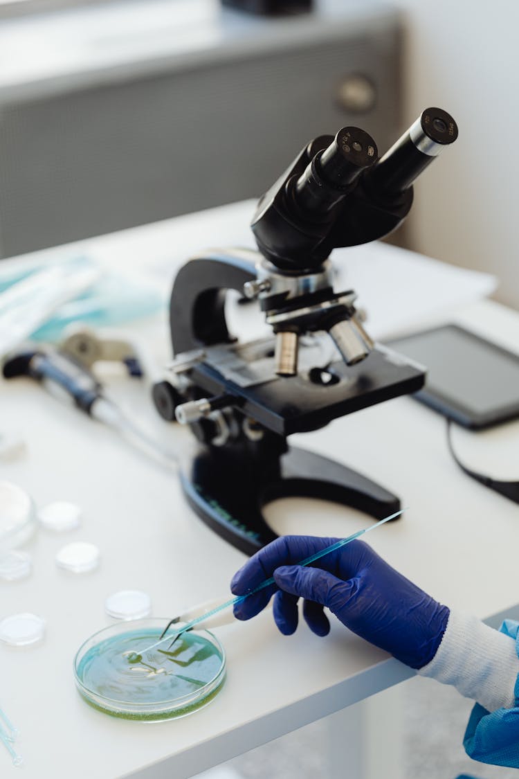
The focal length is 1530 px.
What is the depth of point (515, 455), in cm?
118.3
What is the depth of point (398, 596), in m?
0.952
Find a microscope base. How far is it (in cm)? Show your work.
Pixel: (260, 486)
Edge pixels: (185, 492), (395, 496)
Apparent span = √((395 − 185)² + (496 − 492)²) = 210 px
Real span ≈ 15.4 cm
Distance = focal length × real span / apparent span = 1530 × 15.4 / 210 = 112.2 cm
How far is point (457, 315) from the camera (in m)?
1.435
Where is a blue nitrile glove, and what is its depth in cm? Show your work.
Pixel: (343, 595)
Edge pixels: (245, 564), (444, 628)
Apparent span = √((444 − 245)² + (628 − 564)²) = 209 px
Real span ≈ 13.0 cm
Distance = focal length × real span / apparent span = 1530 × 13.0 / 209 = 95.2 cm
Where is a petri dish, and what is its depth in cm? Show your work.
Pixel: (149, 672)
Edge pixels: (74, 672), (225, 672)
Apparent span = 225 − 74 = 151 px
Real span ≈ 9.3 cm
Distance = focal length × real span / apparent span = 1530 × 9.3 / 151 = 94.2 cm
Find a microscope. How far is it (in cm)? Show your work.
Pixel: (299, 338)
Edge pixels: (222, 534), (365, 132)
Apparent span = √((365 − 222)² + (534 − 132)²) = 427 px
Real span ≈ 29.5 cm
Distance = focal length × real span / apparent span = 1530 × 29.5 / 427 = 105.7 cm
